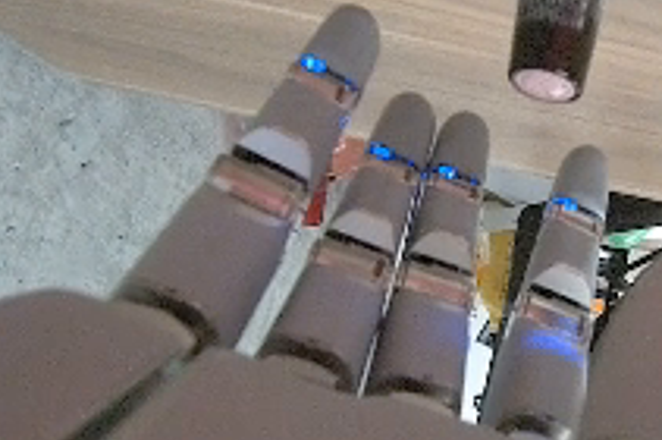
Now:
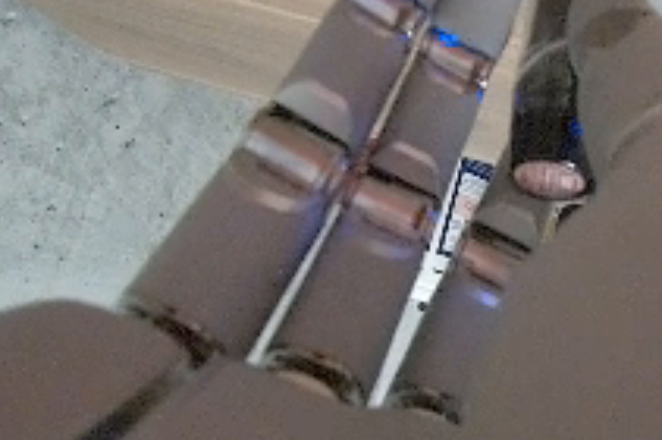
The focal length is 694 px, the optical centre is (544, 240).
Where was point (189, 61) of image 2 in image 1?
[151, 71]
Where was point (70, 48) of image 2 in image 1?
[26, 67]
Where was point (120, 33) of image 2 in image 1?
[81, 45]
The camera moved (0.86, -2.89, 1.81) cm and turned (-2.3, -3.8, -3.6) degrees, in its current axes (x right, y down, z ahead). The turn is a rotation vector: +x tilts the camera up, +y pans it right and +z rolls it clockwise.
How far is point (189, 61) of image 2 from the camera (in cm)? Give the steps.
Same point in image 1: (151, 71)
Lens distortion: small, but non-square pixels can throw off triangulation
Estimated depth ≈ 44.1 cm
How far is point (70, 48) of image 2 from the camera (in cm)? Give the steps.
Same point in image 1: (26, 67)
Lens distortion: small, but non-square pixels can throw off triangulation
Estimated depth ≈ 47.3 cm
